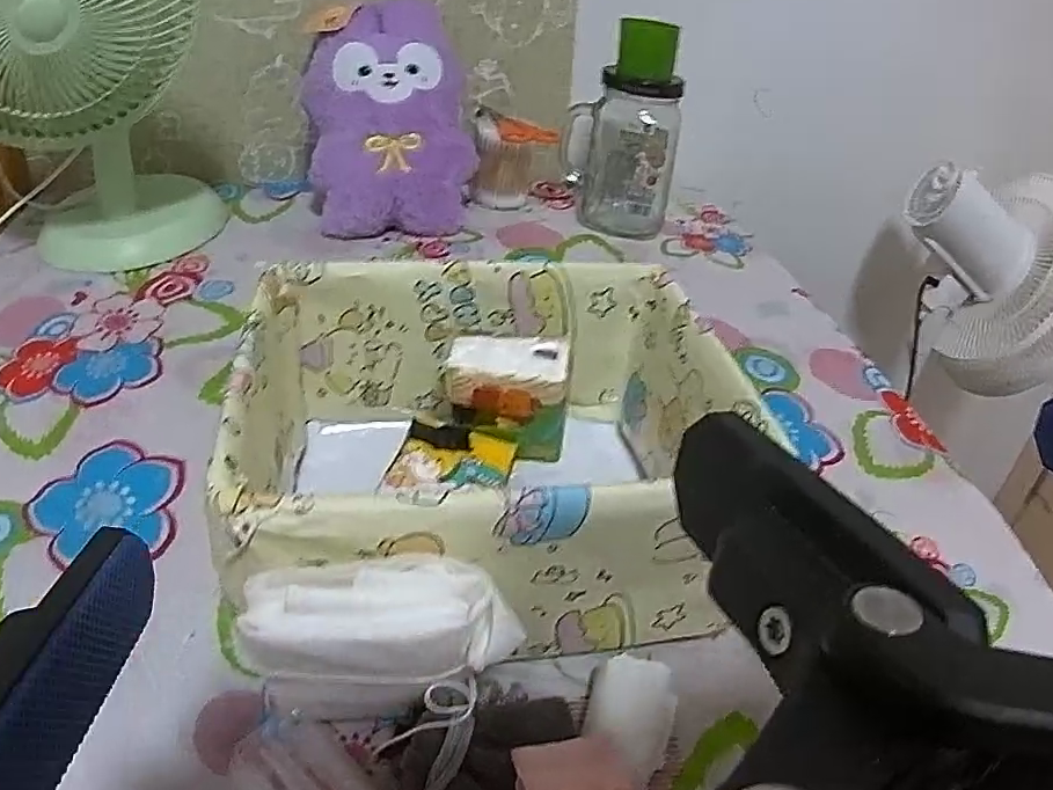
The purple plush is the destination. Which way should the pale yellow cartoon-print fabric box at pixel x=600, y=570 be pushed: left or right? Answer in JSON.
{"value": "left"}

The green desk fan stays put; to reach it, must the purple plush move farther from the camera or closer to it? Answer in JSON.
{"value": "closer"}

To get to the purple plush, what vertical direction in the photo does the pale yellow cartoon-print fabric box at pixel x=600, y=570 need to move in? Answer in JSON.
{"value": "up"}

Judging by depth from the camera, is the pale yellow cartoon-print fabric box at pixel x=600, y=570 farther or closer than the green desk fan? Answer in JSON.
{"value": "closer"}

Is the purple plush too wide relative to a 7 cm gripper opening? Answer in JSON.
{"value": true}

Keeping the green desk fan where it is, which way must the pale yellow cartoon-print fabric box at pixel x=600, y=570 be moved to reach it, right or left? Answer in JSON.
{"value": "left"}

